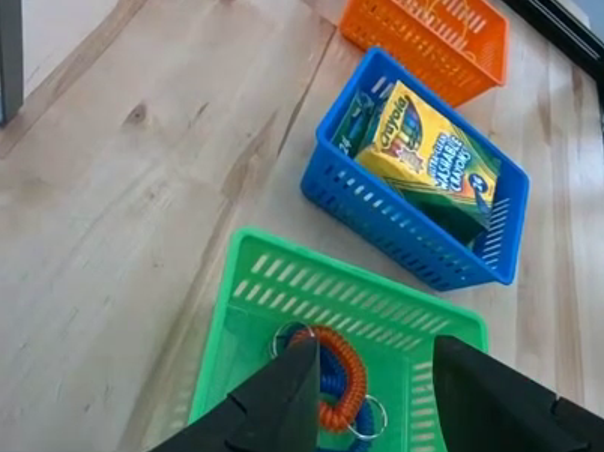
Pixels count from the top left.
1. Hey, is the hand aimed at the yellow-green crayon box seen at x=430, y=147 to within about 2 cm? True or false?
False.
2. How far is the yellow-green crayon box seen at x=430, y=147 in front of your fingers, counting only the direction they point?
23.7 cm from the fingertips.
